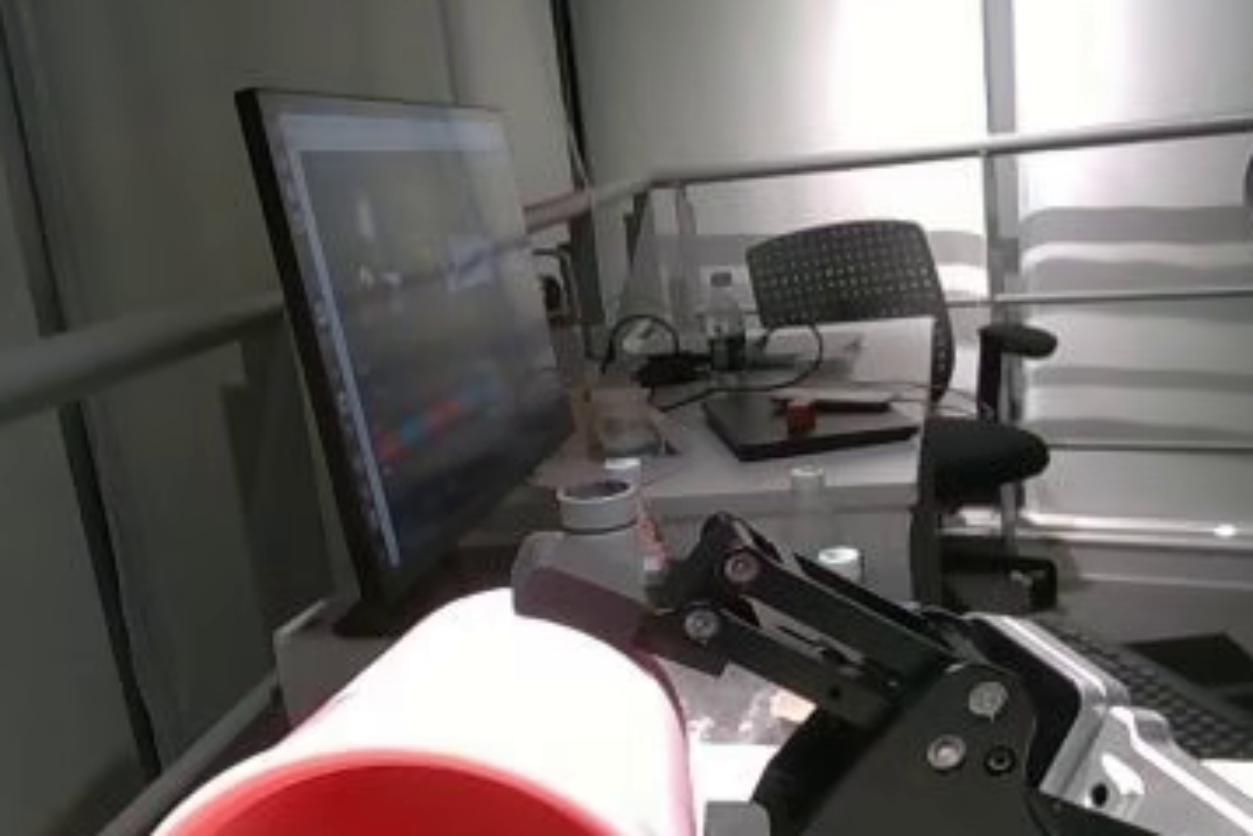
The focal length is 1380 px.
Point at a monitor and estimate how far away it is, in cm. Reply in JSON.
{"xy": [390, 197], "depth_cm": 108.9}
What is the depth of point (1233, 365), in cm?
292.2
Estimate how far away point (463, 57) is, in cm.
244.4
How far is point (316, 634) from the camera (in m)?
1.21
